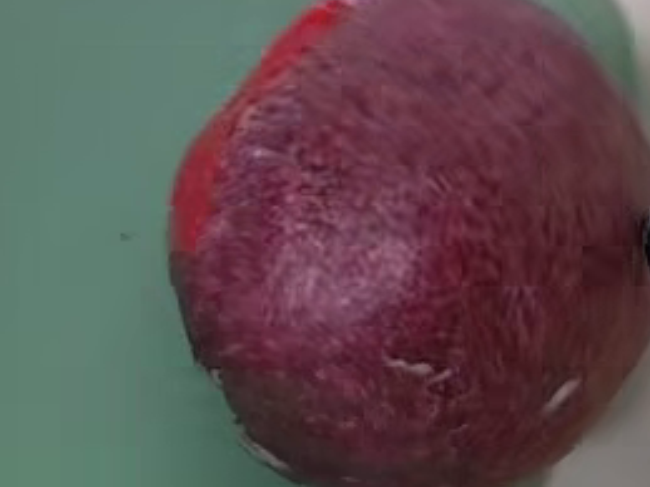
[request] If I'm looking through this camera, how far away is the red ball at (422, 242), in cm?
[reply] 9 cm.
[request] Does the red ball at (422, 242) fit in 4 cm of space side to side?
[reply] No.
